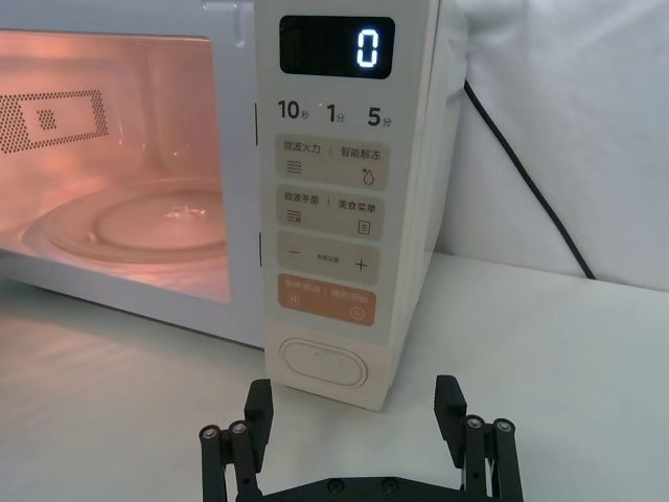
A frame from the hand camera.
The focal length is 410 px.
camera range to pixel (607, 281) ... 18in
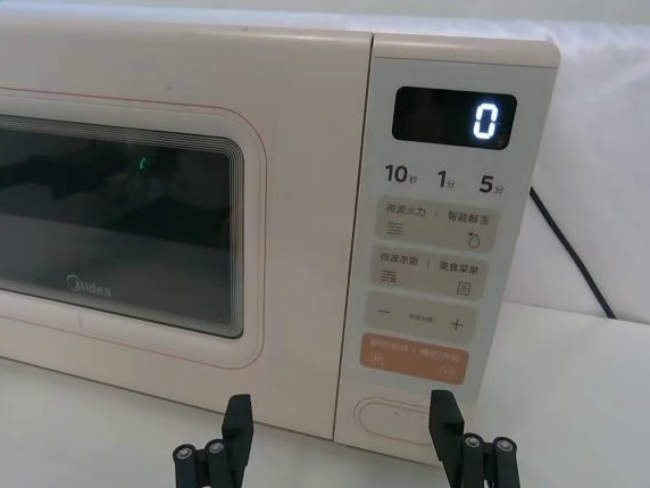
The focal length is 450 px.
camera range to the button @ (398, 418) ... 11in
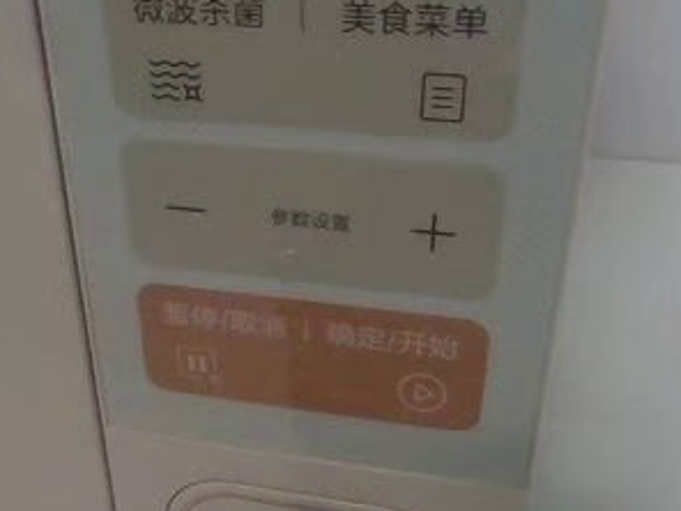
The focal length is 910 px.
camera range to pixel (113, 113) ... 5in
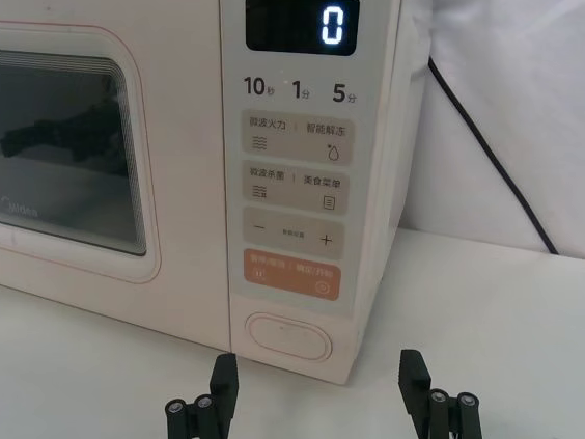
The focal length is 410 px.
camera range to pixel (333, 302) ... 9in
